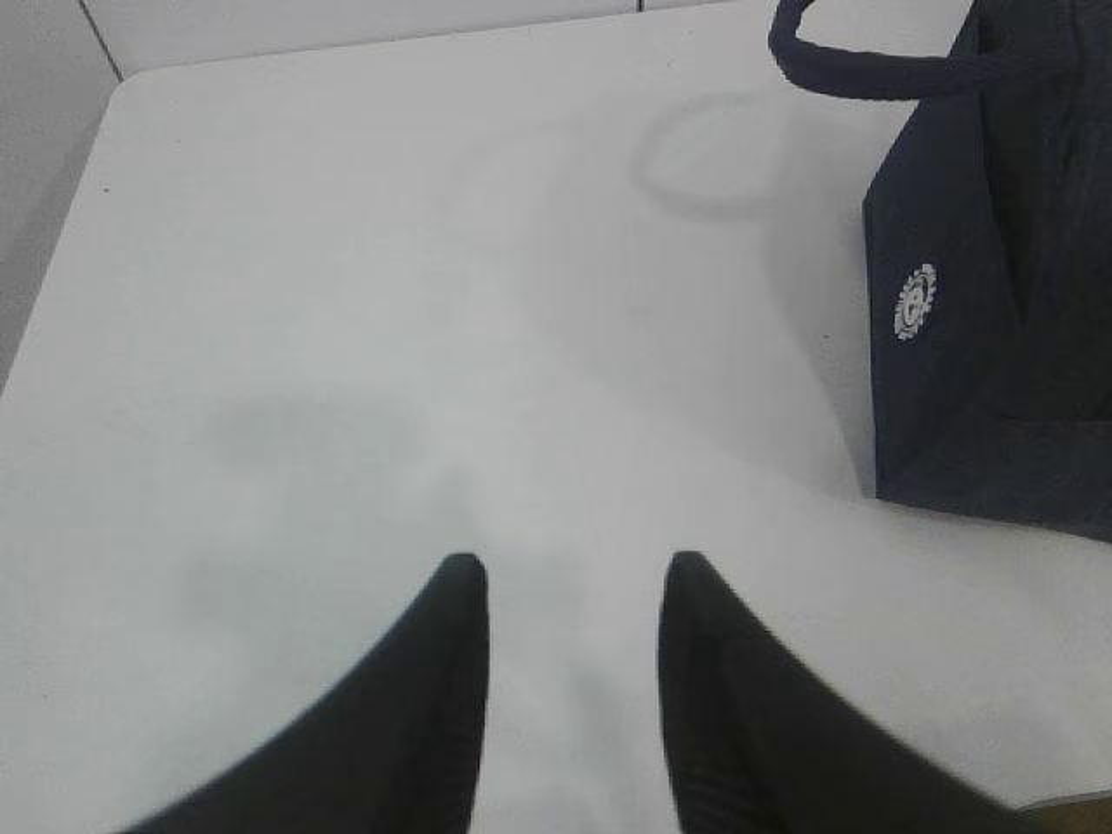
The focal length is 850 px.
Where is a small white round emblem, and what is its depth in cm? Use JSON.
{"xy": [916, 296], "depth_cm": 36.9}
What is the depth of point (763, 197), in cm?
52.6
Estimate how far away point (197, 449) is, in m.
0.436
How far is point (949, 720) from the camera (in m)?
0.338
